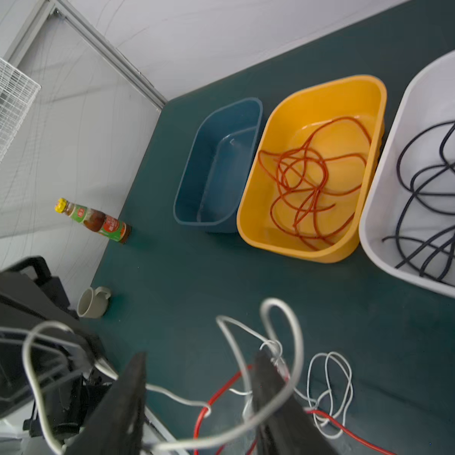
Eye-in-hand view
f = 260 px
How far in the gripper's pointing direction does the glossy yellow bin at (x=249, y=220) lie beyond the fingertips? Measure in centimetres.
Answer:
30 cm
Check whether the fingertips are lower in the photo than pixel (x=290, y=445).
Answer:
No
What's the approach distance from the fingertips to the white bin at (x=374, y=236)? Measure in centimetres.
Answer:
18 cm
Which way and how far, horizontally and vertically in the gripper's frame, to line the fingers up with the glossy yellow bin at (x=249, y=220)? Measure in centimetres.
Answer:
Right: 9 cm, down: 9 cm
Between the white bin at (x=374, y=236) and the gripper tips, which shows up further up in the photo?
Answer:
The white bin at (x=374, y=236)
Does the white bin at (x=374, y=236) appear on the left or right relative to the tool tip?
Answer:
Right
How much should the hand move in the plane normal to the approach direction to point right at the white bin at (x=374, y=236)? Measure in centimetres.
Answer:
Right: 19 cm, down: 5 cm
